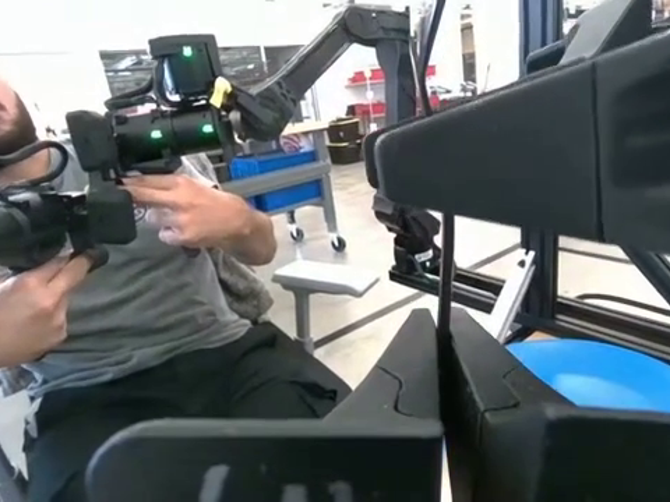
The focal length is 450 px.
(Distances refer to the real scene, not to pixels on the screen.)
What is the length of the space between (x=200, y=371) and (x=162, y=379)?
0.179 ft

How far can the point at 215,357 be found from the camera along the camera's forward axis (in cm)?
76.2

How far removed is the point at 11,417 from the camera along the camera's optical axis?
0.813 m

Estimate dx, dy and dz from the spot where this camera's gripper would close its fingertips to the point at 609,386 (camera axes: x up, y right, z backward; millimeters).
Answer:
(-123, 264, -335)

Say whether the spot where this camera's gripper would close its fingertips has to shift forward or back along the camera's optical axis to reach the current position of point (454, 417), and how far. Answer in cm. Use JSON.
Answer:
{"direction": "back", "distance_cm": 2.8}

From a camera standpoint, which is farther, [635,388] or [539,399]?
[635,388]

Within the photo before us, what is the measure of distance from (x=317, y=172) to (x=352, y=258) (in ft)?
1.756

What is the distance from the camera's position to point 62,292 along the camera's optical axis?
0.478m

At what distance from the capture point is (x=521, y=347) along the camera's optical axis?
487mm

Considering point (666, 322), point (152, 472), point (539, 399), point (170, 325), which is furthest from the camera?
point (170, 325)

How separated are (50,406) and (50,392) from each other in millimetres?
21

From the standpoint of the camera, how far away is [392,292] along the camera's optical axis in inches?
88.33

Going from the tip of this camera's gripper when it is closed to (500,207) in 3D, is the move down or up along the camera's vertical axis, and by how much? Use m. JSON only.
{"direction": "up", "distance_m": 0.027}

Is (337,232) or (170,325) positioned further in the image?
(337,232)

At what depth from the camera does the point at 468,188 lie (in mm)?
74

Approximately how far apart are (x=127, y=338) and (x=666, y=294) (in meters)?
0.709

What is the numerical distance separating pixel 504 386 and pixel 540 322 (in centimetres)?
51.3

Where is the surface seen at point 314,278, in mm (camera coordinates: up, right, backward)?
(-54, -38, -909)

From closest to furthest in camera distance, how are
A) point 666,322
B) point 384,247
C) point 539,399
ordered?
point 539,399
point 666,322
point 384,247

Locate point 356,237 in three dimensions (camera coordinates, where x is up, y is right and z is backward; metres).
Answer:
(0.080, 0.139, -2.770)

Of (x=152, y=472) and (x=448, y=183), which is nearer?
(x=152, y=472)

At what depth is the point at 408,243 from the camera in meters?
0.685

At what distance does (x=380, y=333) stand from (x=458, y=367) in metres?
1.861

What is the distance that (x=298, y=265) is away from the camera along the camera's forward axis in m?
0.990

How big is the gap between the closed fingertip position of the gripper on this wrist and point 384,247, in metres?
2.478

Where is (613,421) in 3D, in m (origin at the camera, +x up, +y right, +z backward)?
(-0.014, 0.022, -0.034)

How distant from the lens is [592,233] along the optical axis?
0.227ft
